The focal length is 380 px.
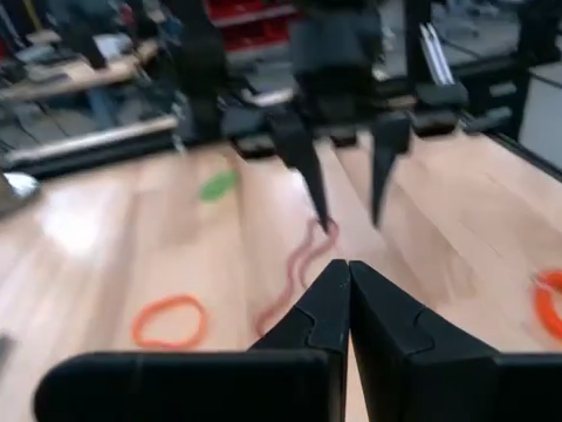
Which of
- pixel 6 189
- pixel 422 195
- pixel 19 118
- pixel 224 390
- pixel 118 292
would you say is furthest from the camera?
pixel 19 118

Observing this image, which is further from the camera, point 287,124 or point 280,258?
point 280,258

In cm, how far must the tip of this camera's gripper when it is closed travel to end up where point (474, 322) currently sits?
20.0

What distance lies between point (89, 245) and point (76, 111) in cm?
251.8

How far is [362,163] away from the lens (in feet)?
1.578

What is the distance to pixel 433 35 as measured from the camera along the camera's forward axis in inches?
22.68

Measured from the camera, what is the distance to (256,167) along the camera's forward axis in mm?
529

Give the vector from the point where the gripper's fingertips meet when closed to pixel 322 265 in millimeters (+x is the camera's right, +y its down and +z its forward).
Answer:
(18, 29, 233)

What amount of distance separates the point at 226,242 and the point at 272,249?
2.13 inches

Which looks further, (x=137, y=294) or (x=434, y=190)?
(x=434, y=190)

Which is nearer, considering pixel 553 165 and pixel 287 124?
pixel 287 124

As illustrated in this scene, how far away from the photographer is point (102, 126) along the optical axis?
7.205 ft

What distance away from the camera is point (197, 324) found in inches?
12.43

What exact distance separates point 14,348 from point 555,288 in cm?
43.8

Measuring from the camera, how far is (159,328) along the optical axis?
1.050ft

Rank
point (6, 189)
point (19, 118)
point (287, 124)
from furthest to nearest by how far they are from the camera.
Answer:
point (19, 118)
point (6, 189)
point (287, 124)

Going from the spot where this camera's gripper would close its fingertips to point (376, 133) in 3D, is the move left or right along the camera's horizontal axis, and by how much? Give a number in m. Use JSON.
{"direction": "right", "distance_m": 0.049}

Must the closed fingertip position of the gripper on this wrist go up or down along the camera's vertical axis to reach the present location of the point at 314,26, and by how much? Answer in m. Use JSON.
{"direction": "up", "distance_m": 0.135}

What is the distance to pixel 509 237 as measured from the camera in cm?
31.9

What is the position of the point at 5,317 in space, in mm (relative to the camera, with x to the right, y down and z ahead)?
(-257, 99, 375)

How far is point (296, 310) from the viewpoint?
0.243 feet

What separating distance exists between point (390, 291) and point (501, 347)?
21.3cm

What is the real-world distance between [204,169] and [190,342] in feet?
1.006

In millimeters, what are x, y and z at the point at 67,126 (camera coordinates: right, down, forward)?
(-1367, -546, 2557)

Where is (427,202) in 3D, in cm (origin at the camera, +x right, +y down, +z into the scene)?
(15.4, -0.9, 38.5)

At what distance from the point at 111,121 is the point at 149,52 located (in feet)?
1.522

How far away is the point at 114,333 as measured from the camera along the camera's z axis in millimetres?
326
